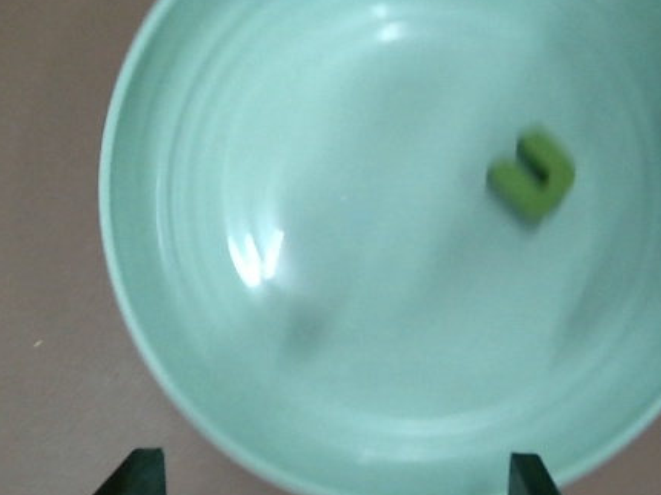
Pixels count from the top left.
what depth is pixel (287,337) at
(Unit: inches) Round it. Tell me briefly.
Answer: Approximately 8 inches.
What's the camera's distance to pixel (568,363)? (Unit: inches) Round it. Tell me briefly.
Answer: I'd say 8 inches.
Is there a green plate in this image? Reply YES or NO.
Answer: YES
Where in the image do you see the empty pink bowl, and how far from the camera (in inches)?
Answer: I don't see the empty pink bowl anywhere in the frame.
